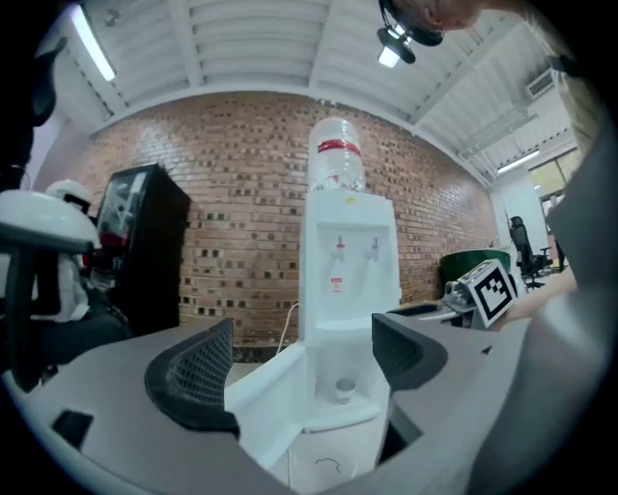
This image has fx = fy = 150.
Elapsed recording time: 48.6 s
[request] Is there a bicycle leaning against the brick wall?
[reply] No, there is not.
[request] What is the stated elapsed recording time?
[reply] 48.6 s
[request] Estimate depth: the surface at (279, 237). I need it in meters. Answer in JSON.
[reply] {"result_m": 0.920}
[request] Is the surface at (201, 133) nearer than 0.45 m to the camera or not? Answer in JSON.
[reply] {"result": false}
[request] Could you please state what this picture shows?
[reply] The picture shows a wide-angle view from a gripper facing a white water dispenser in an indoor room with a brick wall.
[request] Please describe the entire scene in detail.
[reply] A white water dispenser with a large clear bottle on top stands in front of a brick wall, with its lower door open and a small cup inside the compartment. A tall black cabinet or refrigerator stands to the left, while a dark office chair and a green object are visible to the right. The jaws of a gripper occupy the foreground, and bright lights hang from a white ceiling.
